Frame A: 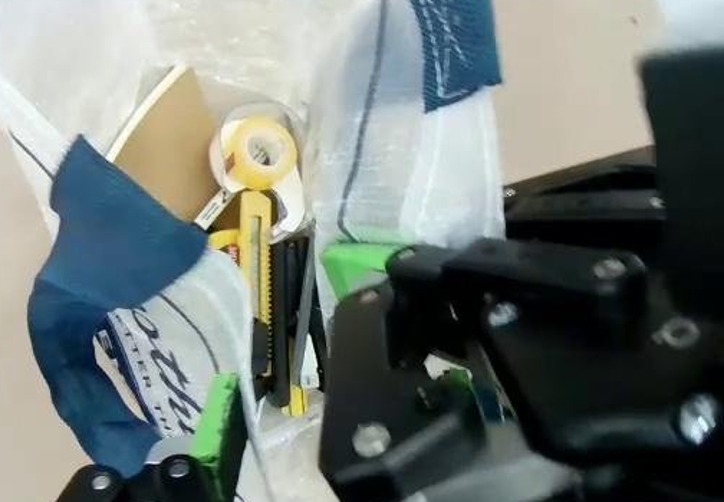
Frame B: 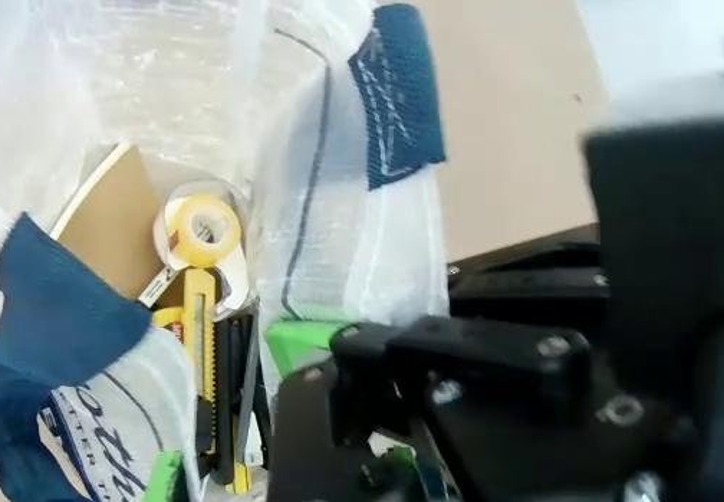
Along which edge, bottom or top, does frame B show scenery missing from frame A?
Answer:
top
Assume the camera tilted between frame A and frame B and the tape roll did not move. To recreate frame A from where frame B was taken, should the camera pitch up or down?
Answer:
down
